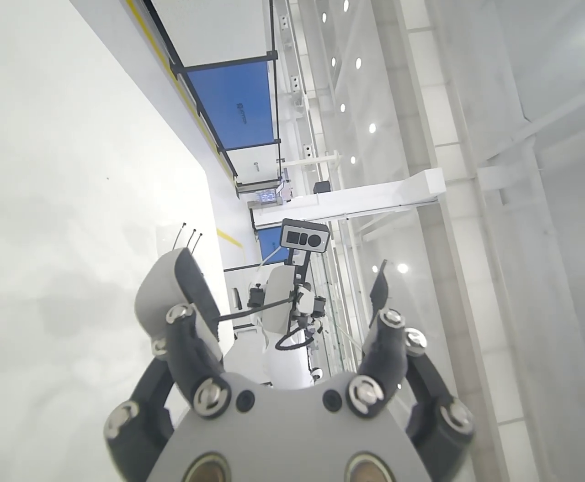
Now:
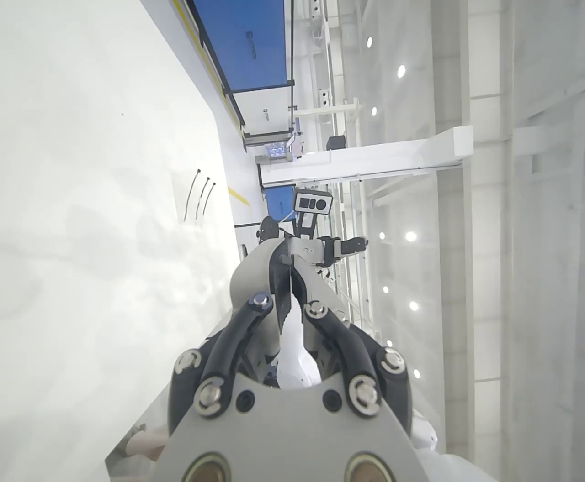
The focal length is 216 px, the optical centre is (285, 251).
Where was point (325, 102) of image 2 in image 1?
[309, 154]
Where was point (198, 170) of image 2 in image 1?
[184, 224]
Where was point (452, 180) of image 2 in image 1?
[432, 214]
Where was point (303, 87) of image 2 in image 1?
[289, 143]
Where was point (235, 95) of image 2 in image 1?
[228, 152]
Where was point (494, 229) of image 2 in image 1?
[481, 257]
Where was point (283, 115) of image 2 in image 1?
[272, 166]
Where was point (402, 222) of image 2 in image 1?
[392, 254]
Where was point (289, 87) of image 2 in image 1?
[277, 144]
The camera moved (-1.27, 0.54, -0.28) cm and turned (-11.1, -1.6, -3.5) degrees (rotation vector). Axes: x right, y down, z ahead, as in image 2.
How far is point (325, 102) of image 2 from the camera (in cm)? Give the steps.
Match in image 1: (309, 154)
Lens distortion: small
Without the rotation = (309, 154) rotated by (11.1, 1.6, 3.5) degrees = (326, 100)
Shift in y = 100 - 102 = -2 px, too small to triangulate
Depth: about 402.9 cm
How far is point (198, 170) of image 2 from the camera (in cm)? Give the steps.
Match in image 1: (184, 224)
Lens distortion: small
Without the rotation = (184, 224) rotated by (11.1, 1.6, 3.5) degrees = (190, 174)
Shift in x = 190 - 198 = -8 px, too small to triangulate
Depth: about 52.1 cm
